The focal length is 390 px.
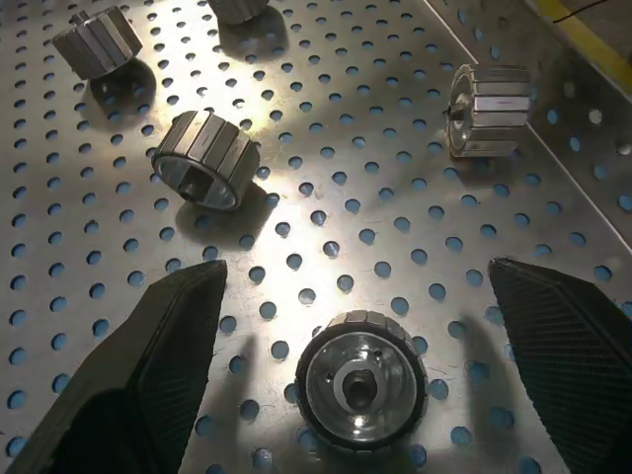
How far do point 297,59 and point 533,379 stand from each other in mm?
183

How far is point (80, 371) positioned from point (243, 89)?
0.17 metres

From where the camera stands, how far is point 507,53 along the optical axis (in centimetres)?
17.4

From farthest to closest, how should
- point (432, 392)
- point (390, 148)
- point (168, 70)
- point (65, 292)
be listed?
point (168, 70)
point (390, 148)
point (65, 292)
point (432, 392)

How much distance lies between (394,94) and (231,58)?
0.295 feet

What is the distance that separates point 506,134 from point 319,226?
0.269 feet

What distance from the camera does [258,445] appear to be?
120mm

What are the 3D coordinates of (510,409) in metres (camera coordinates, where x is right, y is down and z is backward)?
(0.062, 0.053, -0.121)

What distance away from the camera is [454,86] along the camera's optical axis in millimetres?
164

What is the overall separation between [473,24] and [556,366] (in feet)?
0.58

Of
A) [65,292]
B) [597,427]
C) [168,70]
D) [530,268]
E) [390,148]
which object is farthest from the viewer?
[168,70]

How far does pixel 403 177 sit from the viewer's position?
0.540ft

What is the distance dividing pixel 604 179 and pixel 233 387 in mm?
156

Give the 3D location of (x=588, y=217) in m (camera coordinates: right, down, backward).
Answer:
(0.108, -0.009, -0.151)

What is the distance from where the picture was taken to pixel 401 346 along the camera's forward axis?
0.10 metres

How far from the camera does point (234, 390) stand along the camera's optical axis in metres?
0.13

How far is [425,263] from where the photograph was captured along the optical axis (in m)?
0.15

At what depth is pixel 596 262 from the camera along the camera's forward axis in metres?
0.14

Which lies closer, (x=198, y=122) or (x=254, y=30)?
(x=198, y=122)

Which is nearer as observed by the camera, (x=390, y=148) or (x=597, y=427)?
(x=597, y=427)

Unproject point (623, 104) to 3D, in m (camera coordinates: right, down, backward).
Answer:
(0.110, -0.049, -0.135)

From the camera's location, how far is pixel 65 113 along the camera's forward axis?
7.70 inches
